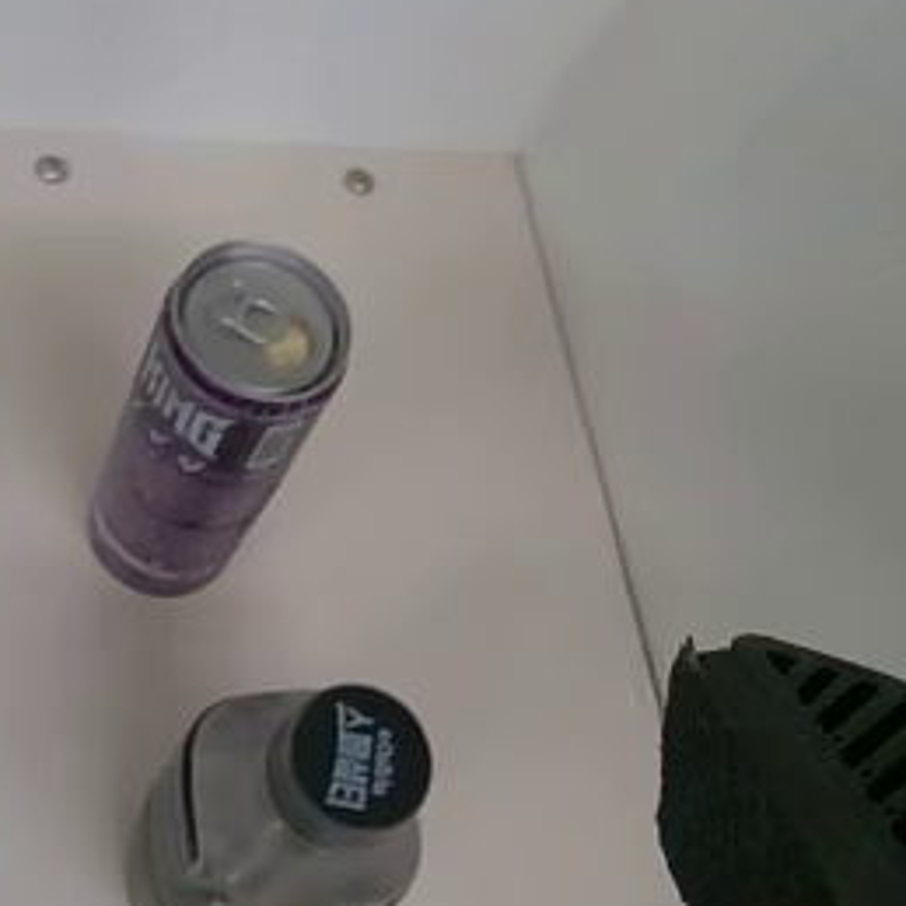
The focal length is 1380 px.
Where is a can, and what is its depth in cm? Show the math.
Pixel: (239, 376)
Edge pixels: (133, 389), (296, 453)
Span in pixels = √((296 - 133)² + (453 - 389)²) = 175 px
Physical span ≈ 5.4 cm
Distance from the camera = focal length · physical span / span in pixels = 1380 · 5.4 / 175 = 42.6 cm
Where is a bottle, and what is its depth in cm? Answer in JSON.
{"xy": [278, 837], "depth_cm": 36.0}
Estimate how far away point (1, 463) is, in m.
0.528
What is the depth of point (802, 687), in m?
0.102
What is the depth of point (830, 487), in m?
0.482
